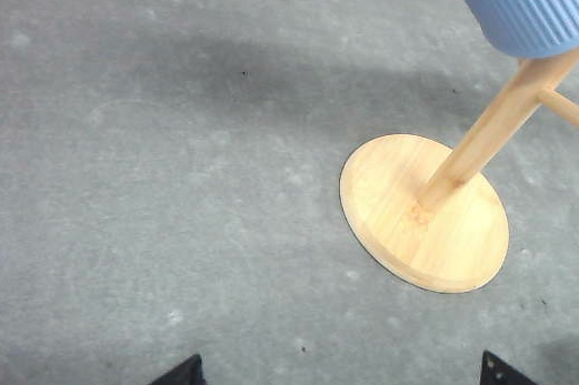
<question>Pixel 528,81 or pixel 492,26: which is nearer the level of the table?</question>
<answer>Pixel 528,81</answer>
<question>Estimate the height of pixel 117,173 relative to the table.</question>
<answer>About 0mm</answer>
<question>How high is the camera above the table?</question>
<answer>About 293mm</answer>
